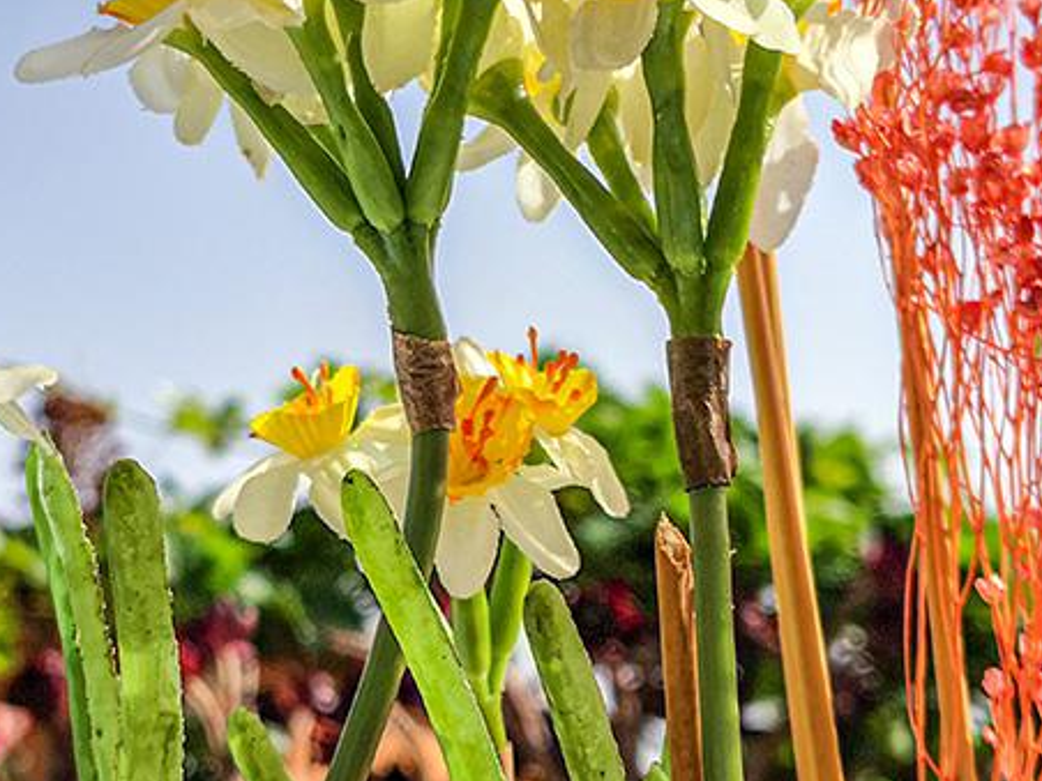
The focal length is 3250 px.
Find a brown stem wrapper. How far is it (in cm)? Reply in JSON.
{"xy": [701, 411], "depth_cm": 45.5}
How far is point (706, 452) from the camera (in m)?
0.454
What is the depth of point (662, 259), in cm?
46.5
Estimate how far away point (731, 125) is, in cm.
47.9
